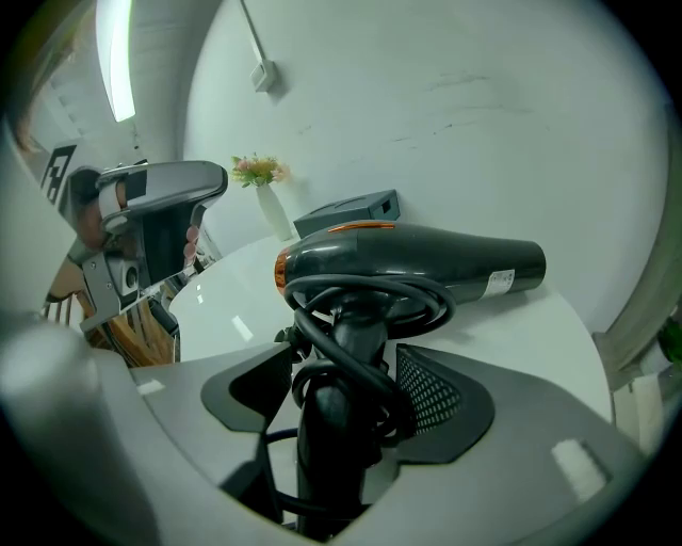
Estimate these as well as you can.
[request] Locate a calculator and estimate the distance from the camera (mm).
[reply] I'd need a view that shows the calculator, and this one doesn't.
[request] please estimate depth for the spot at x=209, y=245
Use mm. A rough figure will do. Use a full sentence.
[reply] The spot at x=209, y=245 is at a depth of 2970 mm.
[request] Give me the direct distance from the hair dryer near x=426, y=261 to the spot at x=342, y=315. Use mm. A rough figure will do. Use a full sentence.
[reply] distance from the hair dryer near x=426, y=261 to the spot at x=342, y=315 is roughly 66 mm
